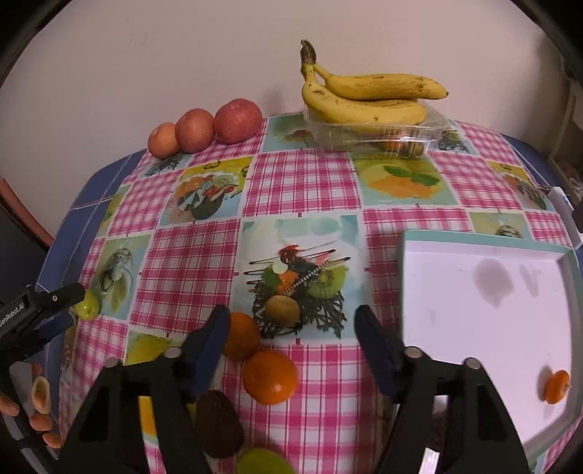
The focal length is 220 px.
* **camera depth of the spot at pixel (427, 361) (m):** 0.065
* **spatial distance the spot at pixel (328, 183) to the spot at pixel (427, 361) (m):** 0.204
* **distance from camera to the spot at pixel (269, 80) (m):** 0.307
